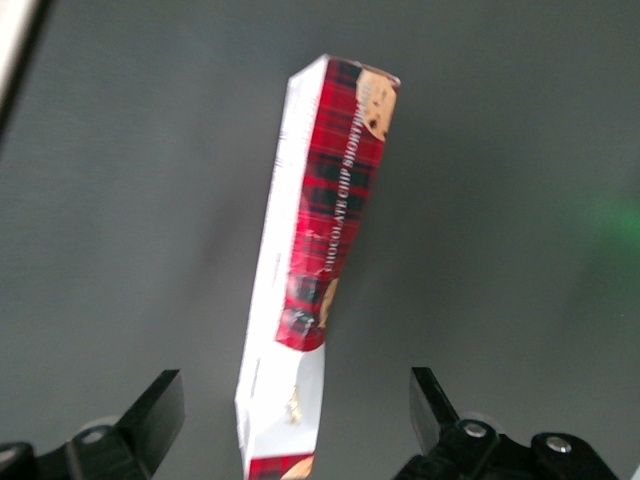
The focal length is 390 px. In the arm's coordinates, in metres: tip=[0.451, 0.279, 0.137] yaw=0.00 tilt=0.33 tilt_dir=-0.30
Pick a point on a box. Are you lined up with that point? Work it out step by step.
Box: pixel (320, 241)
Spot straight below the gripper: (246, 265)
Gap right in the picture ≈ 0.030 m
Gap up in the picture ≈ 0.040 m
Picture right, in the arm's axes = (cos(yaw), sin(yaw)) = (cos(0.00), sin(0.00)) = (1.000, 0.000)
Picture up, in the arm's axes = (-sin(yaw), cos(yaw)) = (0.000, 1.000)
Move = gap right × picture right + gap up × picture up = 0.030 × (1.000, 0.000) + 0.040 × (0.000, 1.000) = (0.030, 0.040) m
Target = tip + move = (0.451, 0.279) + (0.030, 0.040) = (0.481, 0.319) m
Length of the move = √(0.030² + 0.040²) = 0.050 m
Lined up (within 0.02 m)? 0.050 ≥ 0.02, so no
